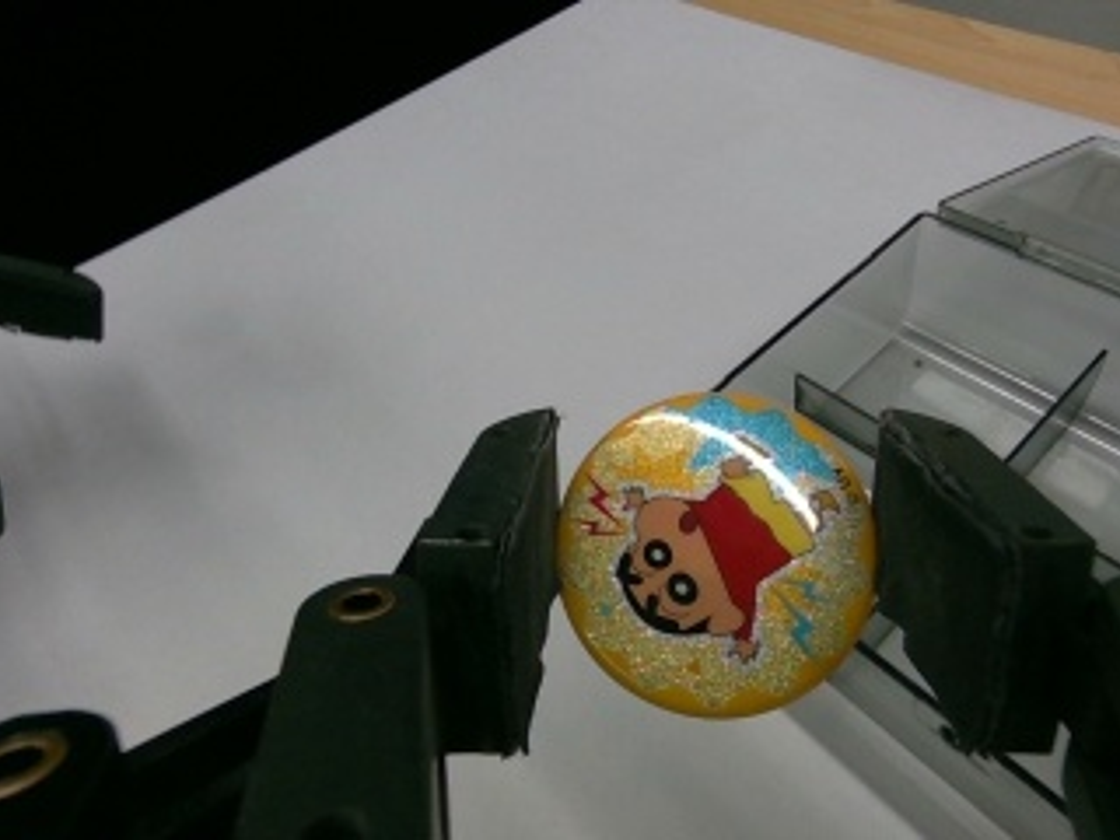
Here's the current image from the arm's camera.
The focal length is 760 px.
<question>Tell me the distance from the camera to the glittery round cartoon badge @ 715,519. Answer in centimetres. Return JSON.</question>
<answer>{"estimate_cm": 8.9}</answer>
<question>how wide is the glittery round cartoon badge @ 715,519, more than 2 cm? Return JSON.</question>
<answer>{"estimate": true}</answer>
